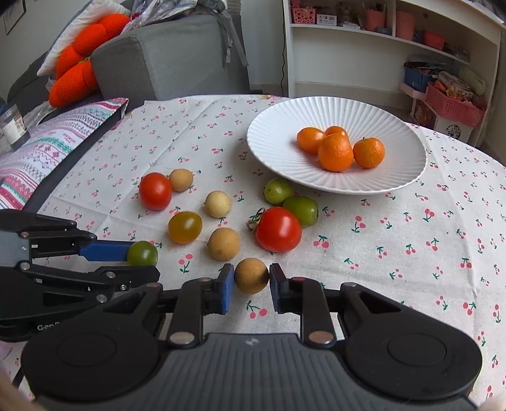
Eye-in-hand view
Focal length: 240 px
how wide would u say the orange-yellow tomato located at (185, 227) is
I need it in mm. Approx. 31mm
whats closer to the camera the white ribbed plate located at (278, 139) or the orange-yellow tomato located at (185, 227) The orange-yellow tomato
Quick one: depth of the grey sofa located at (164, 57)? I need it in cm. Approx. 44.2cm
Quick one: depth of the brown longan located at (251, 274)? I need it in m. Approx. 0.138m
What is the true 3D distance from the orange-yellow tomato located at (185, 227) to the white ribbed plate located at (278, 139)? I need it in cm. Approx. 15.3cm
